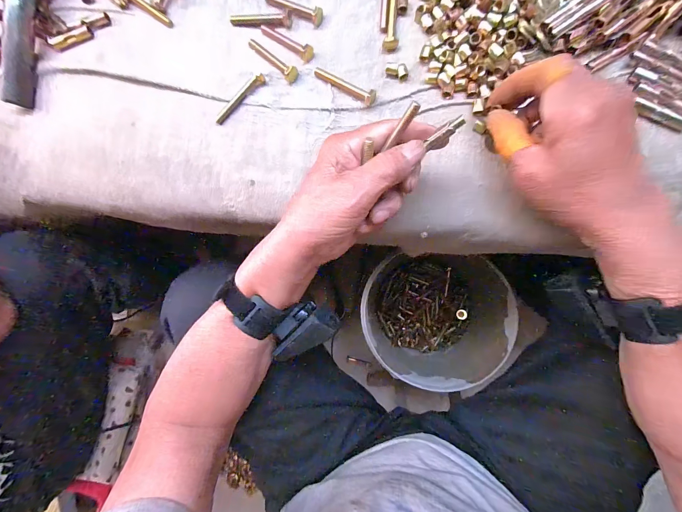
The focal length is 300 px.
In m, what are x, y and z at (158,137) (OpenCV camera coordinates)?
(-0.190, -0.123, 0.312)

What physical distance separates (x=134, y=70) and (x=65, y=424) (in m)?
0.570

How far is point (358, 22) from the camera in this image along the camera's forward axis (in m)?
0.291

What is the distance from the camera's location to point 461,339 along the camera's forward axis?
2.289 ft

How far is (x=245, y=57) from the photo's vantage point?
1.004 feet

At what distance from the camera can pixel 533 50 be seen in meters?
0.255

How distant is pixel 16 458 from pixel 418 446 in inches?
22.87

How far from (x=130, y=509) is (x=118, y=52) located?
0.431m

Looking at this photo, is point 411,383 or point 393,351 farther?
point 393,351

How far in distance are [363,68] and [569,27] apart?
0.568 feet

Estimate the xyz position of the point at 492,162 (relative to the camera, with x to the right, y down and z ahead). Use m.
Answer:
(0.132, -0.082, 0.261)

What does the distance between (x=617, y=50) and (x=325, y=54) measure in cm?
25.1

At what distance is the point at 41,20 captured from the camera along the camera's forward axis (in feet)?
1.110

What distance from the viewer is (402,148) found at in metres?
0.210

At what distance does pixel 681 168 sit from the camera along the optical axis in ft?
0.768

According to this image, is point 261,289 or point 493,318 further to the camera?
point 493,318

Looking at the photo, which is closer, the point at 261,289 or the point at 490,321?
the point at 261,289

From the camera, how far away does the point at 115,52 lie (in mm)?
330

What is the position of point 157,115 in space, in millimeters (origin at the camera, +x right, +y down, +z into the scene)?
(-191, -146, 312)

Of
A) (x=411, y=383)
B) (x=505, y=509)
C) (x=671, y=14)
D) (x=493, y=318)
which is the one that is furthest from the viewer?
(x=493, y=318)

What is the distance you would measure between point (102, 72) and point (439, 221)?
1.297ft

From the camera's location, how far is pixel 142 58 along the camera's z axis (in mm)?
324

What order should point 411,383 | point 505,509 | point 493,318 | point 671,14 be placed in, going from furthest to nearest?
point 493,318, point 411,383, point 505,509, point 671,14
